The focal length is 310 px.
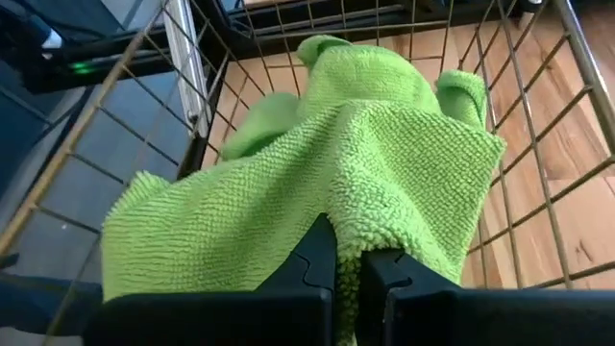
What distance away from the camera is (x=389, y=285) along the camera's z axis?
0.198 feet

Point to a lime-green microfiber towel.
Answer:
(317,183)

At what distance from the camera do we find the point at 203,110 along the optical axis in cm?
30.6

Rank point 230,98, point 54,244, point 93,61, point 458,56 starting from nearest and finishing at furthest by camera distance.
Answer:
point 458,56
point 230,98
point 93,61
point 54,244

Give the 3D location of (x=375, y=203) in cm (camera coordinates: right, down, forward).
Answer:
(1.8, 0.9, 9.2)

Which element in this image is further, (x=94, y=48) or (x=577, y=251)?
(x=94, y=48)

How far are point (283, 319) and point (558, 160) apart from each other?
0.258 metres

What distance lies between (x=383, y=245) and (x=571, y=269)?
7.00 inches

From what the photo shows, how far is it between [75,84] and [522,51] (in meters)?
0.511

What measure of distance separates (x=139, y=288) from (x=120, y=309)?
0.101 meters

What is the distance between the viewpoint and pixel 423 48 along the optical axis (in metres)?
0.306

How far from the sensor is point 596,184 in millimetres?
207

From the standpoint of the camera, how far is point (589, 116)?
0.761ft

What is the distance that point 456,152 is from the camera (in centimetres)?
11.6

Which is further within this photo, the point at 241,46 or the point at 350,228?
the point at 241,46

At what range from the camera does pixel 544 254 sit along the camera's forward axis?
0.192m

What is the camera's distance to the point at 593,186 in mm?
206

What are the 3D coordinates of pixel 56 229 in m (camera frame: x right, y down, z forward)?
(-1.108, 0.239, 1.330)
